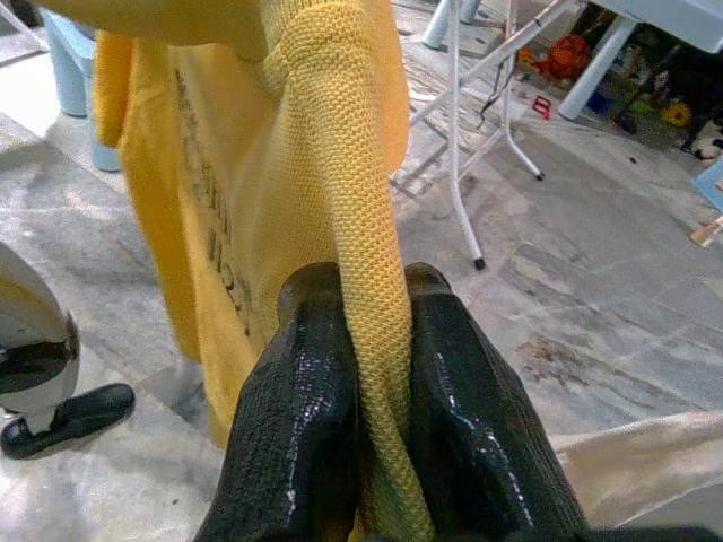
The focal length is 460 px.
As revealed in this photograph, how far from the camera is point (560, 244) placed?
1333mm

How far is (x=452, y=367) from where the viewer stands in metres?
0.059

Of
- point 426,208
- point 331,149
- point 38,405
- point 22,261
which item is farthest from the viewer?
point 426,208

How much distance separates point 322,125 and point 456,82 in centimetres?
108.6

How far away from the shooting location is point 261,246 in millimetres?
121

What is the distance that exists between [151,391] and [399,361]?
0.871 m

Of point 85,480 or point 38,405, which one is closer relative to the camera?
point 38,405

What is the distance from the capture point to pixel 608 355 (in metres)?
1.127

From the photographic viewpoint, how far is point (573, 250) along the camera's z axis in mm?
1332

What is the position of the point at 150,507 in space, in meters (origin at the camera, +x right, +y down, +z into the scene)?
(-0.324, 0.379, 0.715)

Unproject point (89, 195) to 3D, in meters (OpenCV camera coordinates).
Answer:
(-0.605, -0.152, 1.034)

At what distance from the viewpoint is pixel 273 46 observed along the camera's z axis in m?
0.080

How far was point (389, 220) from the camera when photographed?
0.071 meters

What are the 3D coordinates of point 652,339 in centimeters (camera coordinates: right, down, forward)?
(76.2, 19.7, 119.7)

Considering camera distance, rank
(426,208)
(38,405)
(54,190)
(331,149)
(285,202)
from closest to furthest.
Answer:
(331,149)
(285,202)
(38,405)
(54,190)
(426,208)

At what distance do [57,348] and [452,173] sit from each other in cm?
94.4

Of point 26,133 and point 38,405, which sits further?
point 26,133

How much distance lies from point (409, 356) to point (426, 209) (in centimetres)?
123.1

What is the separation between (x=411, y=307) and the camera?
0.070 m

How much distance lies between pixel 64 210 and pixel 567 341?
119.0 centimetres

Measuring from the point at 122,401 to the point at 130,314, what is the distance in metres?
0.185

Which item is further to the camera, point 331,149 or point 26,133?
point 26,133

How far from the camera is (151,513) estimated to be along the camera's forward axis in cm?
71.1
